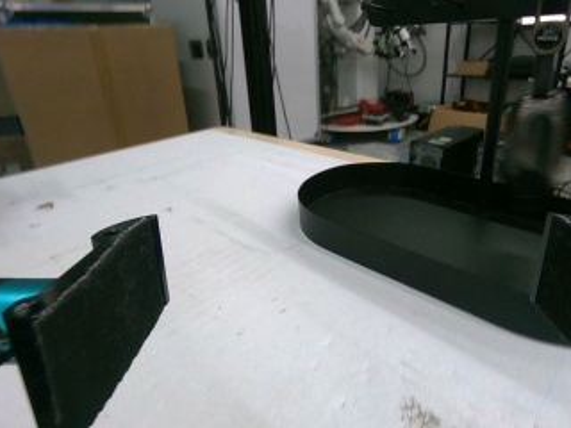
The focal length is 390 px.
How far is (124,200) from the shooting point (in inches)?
18.45

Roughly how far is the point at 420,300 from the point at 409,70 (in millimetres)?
3418

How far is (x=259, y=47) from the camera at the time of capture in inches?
57.99

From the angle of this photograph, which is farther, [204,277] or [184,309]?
[204,277]

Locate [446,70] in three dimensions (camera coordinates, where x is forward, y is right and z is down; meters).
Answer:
(3.023, 1.294, -1.150)

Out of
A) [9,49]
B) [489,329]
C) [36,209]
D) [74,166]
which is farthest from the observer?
[9,49]

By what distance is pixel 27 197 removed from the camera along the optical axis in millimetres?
507

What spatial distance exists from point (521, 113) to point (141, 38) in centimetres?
206.7

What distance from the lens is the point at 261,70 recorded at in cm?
150.5

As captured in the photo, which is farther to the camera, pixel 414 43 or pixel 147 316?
pixel 414 43

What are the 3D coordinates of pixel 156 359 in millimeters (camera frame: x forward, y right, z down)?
(231, -75, 85)

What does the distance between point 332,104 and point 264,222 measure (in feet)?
10.163

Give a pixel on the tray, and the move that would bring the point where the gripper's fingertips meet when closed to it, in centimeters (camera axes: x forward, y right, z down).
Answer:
(429, 238), offset (21.7, 10.9, 1.4)

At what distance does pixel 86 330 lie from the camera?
6.5 cm

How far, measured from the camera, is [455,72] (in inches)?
114.32

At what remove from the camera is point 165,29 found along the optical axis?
2034 mm

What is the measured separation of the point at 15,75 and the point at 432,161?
1.834 meters

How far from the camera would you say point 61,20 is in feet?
6.356
